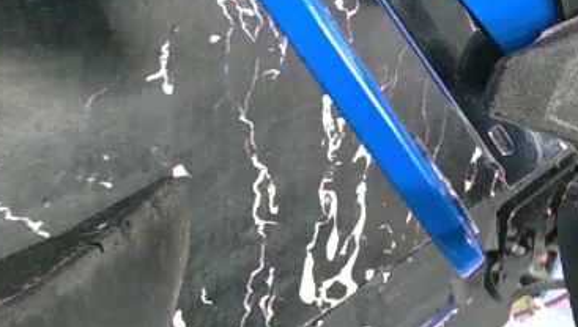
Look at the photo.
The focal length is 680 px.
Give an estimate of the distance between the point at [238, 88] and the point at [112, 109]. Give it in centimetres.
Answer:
about 4.6cm
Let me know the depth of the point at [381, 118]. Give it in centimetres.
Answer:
about 13.1cm
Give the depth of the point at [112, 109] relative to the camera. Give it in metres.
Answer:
about 0.195m
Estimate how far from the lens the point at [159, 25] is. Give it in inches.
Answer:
about 7.7in
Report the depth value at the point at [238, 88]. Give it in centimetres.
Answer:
about 22.7cm
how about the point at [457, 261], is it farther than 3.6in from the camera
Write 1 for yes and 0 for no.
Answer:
1
